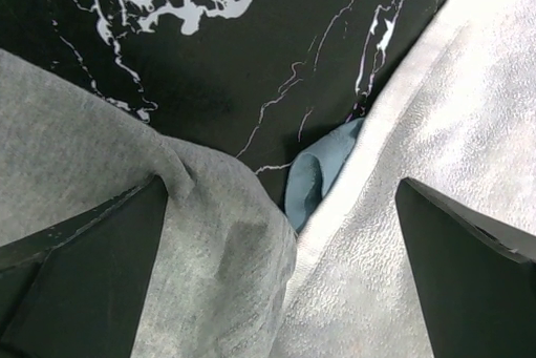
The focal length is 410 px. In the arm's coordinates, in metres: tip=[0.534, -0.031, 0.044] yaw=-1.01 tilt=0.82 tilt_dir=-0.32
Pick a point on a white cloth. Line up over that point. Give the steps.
White cloth: pixel (495, 111)
Where the gripper would land: (250, 169)
Offset right in the image ≈ 0.133 m
Offset up in the image ≈ 0.001 m
Image right, in the arm's axes = (cos(yaw), sin(yaw)) = (cos(-1.01), sin(-1.01)) = (0.532, -0.847)
Image up, in the arm's axes = (-sin(yaw), cos(yaw)) = (0.847, 0.532)
Move = offset right × image right + offset up × image up = 0.133 × (0.532, -0.847) + 0.001 × (0.847, 0.532) = (0.072, -0.112) m
New position = tip + move = (0.534, -0.031) + (0.072, -0.112) = (0.606, -0.143) m
Distance to move = √(0.072² + (-0.112)²) = 0.133 m
Already lined up (within 0.02 m)? 0.133 ≥ 0.02, so no
